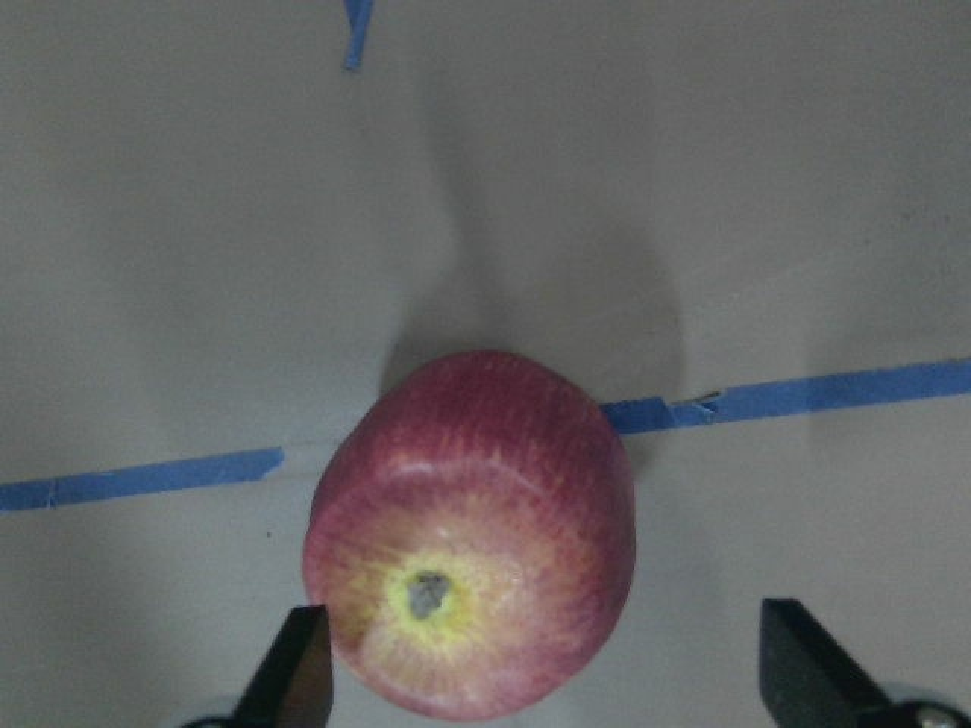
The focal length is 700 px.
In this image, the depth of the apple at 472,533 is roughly 13.3cm.
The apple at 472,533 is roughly 6.8cm across.
